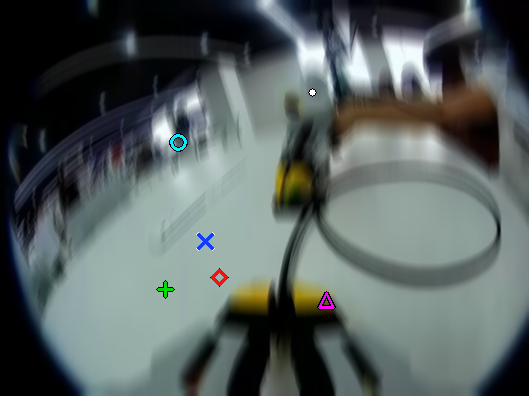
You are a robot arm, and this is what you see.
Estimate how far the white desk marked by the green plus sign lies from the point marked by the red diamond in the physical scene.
~0.072 meters.
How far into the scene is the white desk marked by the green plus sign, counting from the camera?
~0.147 meters.
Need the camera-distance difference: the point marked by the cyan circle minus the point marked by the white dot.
~1.834 meters.
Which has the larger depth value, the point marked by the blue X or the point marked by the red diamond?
The point marked by the blue X.
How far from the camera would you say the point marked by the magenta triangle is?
~0.081 meters.
